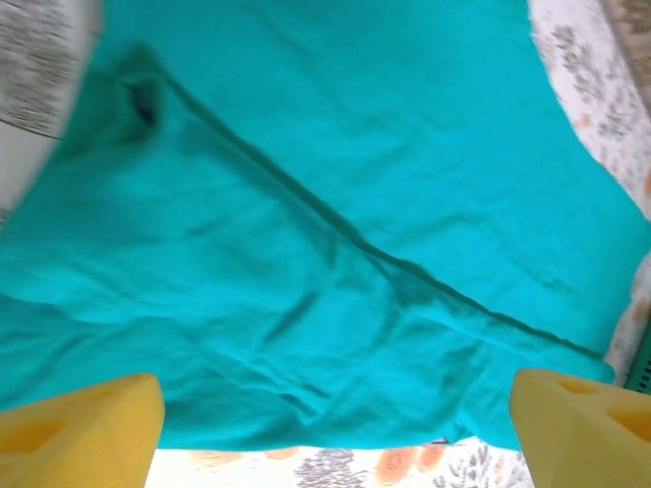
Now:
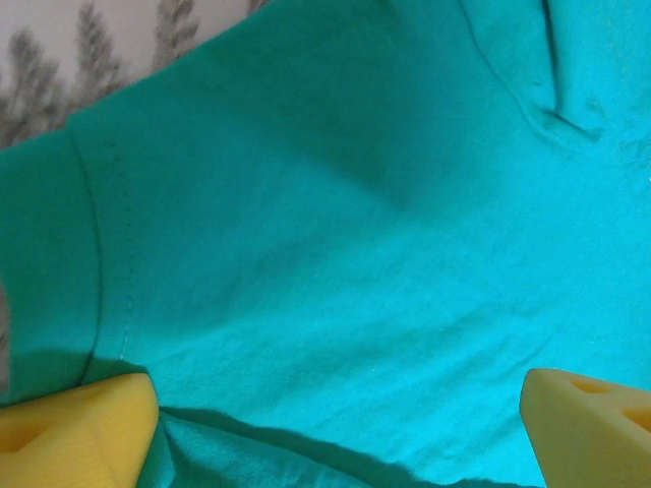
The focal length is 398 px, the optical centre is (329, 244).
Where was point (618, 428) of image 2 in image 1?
on the gripper
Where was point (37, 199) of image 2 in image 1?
out of view
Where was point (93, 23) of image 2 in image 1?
out of view
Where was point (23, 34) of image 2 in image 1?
out of view
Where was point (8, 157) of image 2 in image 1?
out of view
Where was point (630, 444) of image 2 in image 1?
on the gripper
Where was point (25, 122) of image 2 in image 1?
out of view
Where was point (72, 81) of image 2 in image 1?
out of view
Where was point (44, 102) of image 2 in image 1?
out of view
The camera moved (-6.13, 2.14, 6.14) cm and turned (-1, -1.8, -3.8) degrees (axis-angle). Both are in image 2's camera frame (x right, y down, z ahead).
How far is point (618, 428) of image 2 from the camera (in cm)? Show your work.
In image 1: it moves with the camera, so can't triangulate
Depth by eye: about 6.4 cm
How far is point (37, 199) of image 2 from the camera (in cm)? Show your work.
In image 1: out of view, so can't triangulate
Depth by eye: about 7.4 cm
